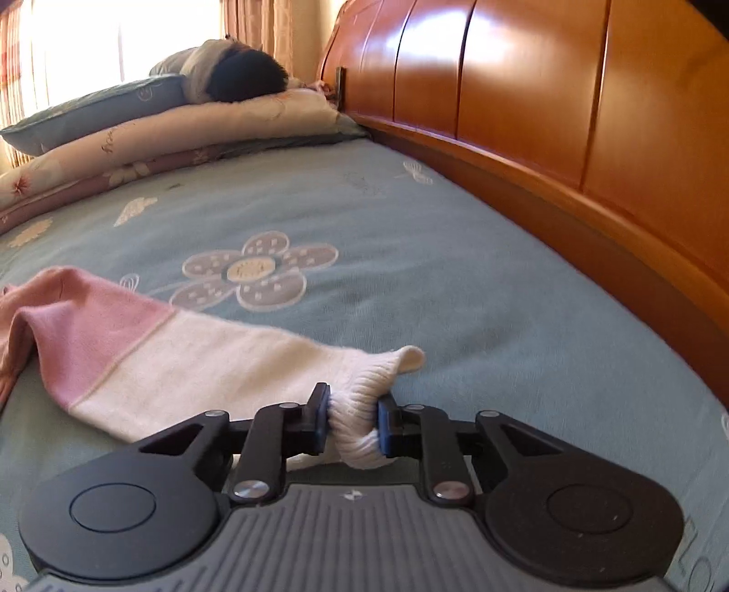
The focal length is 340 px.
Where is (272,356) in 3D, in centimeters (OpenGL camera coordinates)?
(-4.6, -2.5, -19.1)

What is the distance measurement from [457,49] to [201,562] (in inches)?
24.17

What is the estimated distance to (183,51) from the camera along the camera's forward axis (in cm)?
74.4

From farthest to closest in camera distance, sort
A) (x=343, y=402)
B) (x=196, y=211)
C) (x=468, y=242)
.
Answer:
(x=196, y=211) → (x=468, y=242) → (x=343, y=402)

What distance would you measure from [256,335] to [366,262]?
0.121 metres

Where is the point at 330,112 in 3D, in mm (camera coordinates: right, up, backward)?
(-57, 496, -741)

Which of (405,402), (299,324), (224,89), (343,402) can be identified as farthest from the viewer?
(224,89)

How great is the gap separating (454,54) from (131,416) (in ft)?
2.000

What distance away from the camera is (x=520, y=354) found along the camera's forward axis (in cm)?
19.0

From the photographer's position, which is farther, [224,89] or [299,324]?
[224,89]

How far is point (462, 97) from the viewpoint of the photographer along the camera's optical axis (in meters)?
0.429

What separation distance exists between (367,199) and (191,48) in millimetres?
938

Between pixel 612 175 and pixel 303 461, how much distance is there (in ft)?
1.132

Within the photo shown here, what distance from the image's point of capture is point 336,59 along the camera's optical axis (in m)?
1.027

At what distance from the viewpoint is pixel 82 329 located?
20.5cm

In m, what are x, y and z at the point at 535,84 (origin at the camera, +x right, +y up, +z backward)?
(0.215, 0.267, -0.289)

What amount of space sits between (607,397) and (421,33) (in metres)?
0.678

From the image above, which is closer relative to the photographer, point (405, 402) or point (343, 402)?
point (343, 402)

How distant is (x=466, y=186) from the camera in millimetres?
457

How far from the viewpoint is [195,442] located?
72 mm

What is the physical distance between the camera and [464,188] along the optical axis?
0.461m

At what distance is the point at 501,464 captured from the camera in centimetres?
6.5

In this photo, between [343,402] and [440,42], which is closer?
[343,402]
